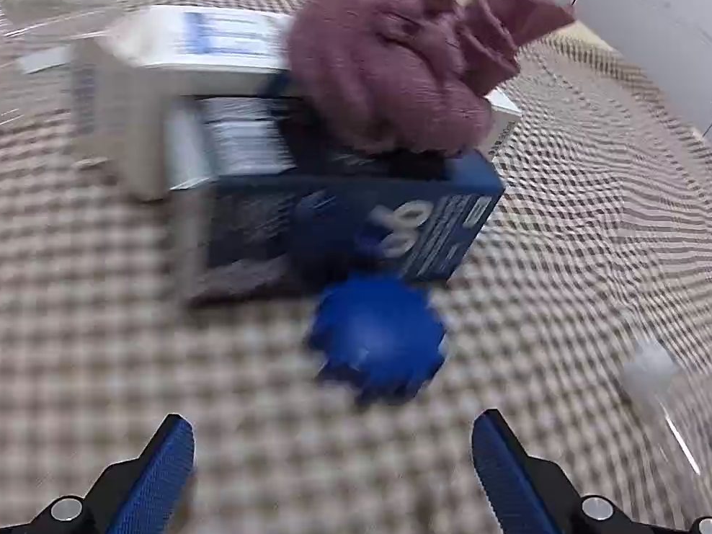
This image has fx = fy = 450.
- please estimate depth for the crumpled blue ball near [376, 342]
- The camera sees the crumpled blue ball near [376, 342] at a depth of 6.0 in.
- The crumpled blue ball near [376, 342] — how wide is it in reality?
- The width across the crumpled blue ball near [376, 342] works out to 2.0 in.
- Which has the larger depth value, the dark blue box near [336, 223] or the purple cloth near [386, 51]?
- Of the pair the dark blue box near [336, 223] and the purple cloth near [386, 51], the one farther out is the dark blue box.
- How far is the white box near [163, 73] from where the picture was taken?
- The white box near [163, 73] lies at roughly 5.2 in from the camera.
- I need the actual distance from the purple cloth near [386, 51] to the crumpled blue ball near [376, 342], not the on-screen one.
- The Euclidean distance from the purple cloth near [386, 51] to the crumpled blue ball near [376, 342] measures 3.7 in.
